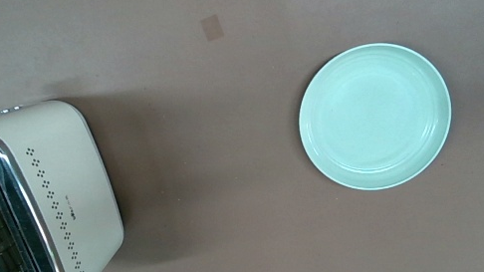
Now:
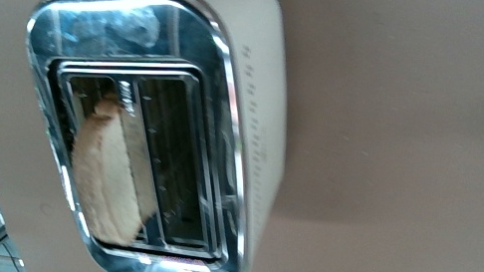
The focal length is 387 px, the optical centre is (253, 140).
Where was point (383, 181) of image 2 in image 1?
[200, 217]
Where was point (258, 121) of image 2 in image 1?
[54, 192]
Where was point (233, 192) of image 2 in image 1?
[42, 244]
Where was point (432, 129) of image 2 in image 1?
[215, 170]
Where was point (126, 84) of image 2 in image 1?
out of view
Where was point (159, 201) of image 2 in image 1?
out of view
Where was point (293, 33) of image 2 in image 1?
[102, 129]
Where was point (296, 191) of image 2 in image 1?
[144, 242]
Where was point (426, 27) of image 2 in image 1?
[182, 106]
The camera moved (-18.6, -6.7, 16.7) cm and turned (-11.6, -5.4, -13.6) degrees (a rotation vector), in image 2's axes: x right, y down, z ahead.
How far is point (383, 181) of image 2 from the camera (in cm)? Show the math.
Same point in image 1: (200, 217)
Lens distortion: small
With the camera's turn undone = (200, 217) rotated by (11.6, 5.4, 13.6) degrees = (230, 128)
Disparity in x = 230 − 383 = -153 px
Pixels from centre = 230 − 253 = -23 px
Depth = (focal length × move right − pixels from centre × move ahead) ÷ disparity = (387 × (-18.6) − (-23) × 16.7) ÷ (-153) = (-7198.2 − (-384.1)) ÷ (-153) = -6814.1 ÷ (-153) = 44.5 cm
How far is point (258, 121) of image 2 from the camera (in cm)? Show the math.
Same point in image 1: (54, 192)
Lens distortion: small
With the camera's turn undone = (54, 192) rotated by (11.6, 5.4, 13.6) degrees = (100, 71)
Disparity in x = 100 − 258 = -158 px
Pixels from centre = 100 − 253 = -153 px
Depth = (focal length × move right − pixels from centre × move ahead) ÷ disparity = (387 × (-18.6) − (-153) × 16.7) ÷ (-158) = (-7198.2 − (-2555.1)) ÷ (-158) = -4643.1 ÷ (-158) = 29.4 cm
